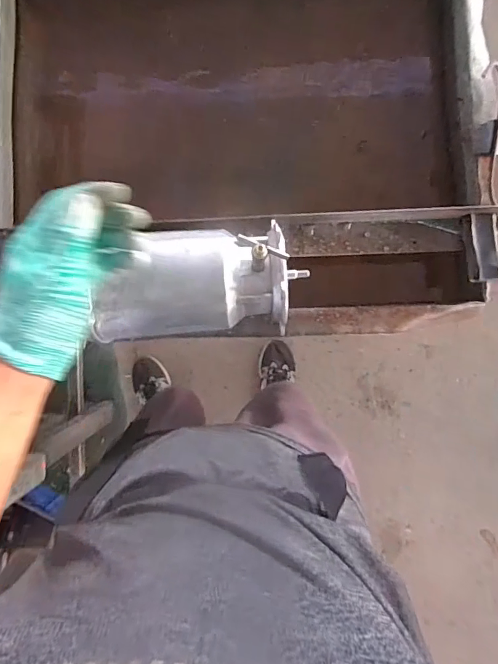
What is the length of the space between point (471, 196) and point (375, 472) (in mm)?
1055

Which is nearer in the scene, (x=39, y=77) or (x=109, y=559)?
(x=109, y=559)

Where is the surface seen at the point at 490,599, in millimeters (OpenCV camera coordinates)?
(692, 744, 1393)

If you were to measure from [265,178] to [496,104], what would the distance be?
0.387 m

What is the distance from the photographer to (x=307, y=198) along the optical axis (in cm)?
81.5

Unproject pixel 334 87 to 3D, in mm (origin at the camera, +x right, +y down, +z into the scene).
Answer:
(150, -431, 728)

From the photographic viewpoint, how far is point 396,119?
2.432 ft

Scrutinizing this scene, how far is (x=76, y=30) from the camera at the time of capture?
0.713 m

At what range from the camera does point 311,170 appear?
31.35 inches

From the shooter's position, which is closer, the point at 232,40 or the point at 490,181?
the point at 490,181

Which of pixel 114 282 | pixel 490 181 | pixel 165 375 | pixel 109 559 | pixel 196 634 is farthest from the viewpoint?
pixel 165 375

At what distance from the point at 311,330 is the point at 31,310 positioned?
38.5 cm

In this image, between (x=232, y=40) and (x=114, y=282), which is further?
(x=232, y=40)

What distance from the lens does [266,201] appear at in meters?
0.825

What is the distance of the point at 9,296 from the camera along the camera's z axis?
318 mm

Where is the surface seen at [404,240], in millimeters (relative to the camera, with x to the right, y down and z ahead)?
(215, -131, 605)

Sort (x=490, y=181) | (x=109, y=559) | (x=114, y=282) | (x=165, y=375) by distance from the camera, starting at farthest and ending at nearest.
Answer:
(x=165, y=375) > (x=490, y=181) > (x=114, y=282) > (x=109, y=559)

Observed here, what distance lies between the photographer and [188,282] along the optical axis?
0.496 metres

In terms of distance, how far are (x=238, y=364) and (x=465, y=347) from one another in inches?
27.74

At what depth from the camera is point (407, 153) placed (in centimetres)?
77.0

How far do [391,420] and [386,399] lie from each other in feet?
0.218

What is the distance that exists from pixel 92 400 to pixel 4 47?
3.344 ft

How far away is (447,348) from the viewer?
4.598 feet
